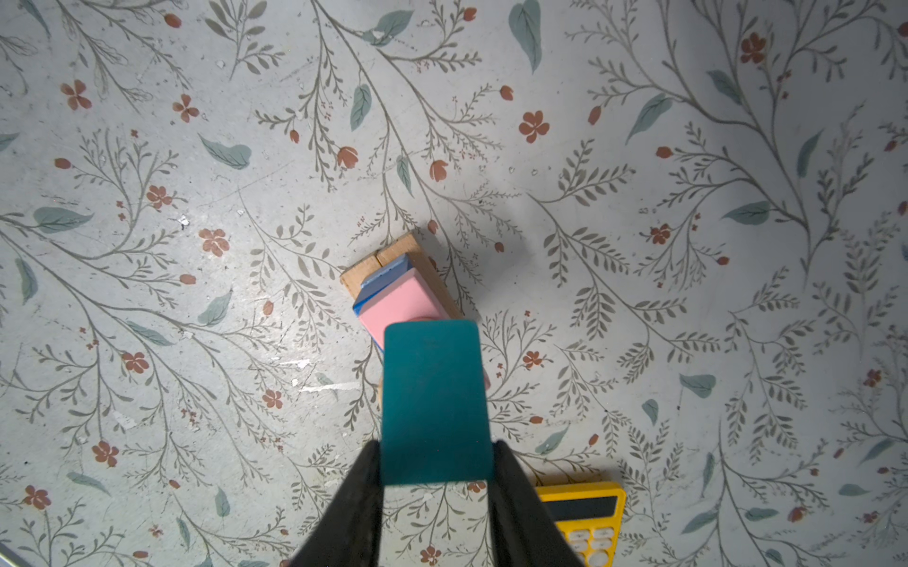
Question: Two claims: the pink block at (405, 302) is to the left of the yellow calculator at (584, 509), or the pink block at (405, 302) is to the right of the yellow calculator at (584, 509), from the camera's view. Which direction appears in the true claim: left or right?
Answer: left

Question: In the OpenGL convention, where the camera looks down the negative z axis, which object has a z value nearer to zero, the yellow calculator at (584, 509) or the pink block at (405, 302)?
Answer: the pink block

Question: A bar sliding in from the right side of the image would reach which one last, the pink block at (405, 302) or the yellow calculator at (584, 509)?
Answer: the pink block

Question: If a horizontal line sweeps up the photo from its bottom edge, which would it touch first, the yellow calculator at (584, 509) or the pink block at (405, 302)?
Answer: the yellow calculator

